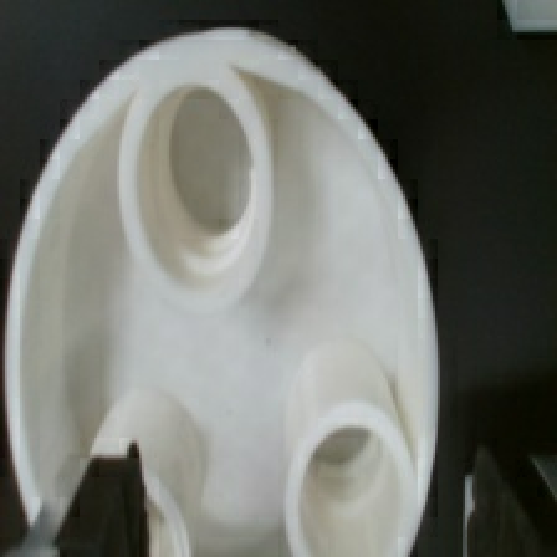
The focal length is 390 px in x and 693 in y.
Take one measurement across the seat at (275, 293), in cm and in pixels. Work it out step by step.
True span ≈ 9.7 cm
Edge pixels: (11, 293), (428, 293)
Apparent span = 428 − 11 = 417 px
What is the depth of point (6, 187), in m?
0.112
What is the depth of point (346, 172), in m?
0.106
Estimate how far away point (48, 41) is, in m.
0.106
